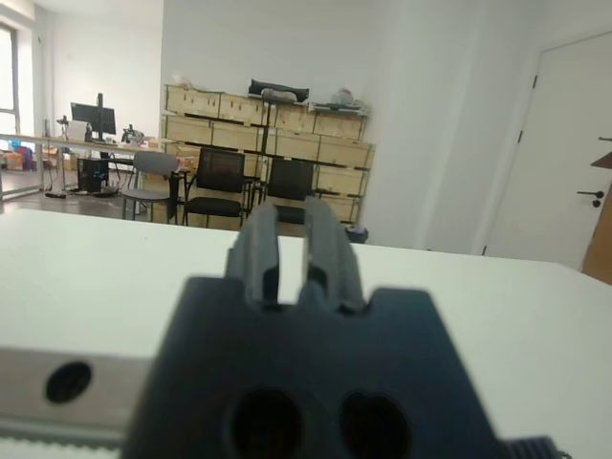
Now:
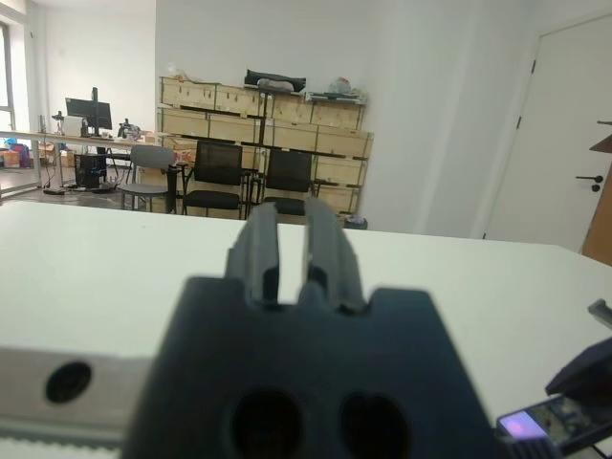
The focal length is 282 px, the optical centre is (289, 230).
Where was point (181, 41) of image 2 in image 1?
[187, 50]
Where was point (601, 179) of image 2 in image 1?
[601, 194]
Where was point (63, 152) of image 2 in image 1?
[66, 155]
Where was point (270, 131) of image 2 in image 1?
[272, 140]
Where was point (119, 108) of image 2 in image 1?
[123, 114]
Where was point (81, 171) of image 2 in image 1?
[84, 175]
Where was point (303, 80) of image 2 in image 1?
[306, 91]
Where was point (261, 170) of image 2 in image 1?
[263, 178]
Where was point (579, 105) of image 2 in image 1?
[580, 121]
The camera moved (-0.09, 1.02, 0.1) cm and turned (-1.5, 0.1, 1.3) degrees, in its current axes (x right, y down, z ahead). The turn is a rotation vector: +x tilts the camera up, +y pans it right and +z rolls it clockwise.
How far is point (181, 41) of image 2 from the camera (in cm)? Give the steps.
Match in image 1: (187, 50)
Lens distortion: small
With the camera's turn undone = (187, 50) rotated by (1.5, -0.1, -1.3) degrees = (180, 42)
Parallax in x = 180 − 181 = -1 px, too small to triangulate
Estimated depth ≈ 284.7 cm
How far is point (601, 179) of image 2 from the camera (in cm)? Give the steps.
Match in image 1: (601, 194)
Lens distortion: too large to triangulate
Estimated depth ≈ 176.7 cm
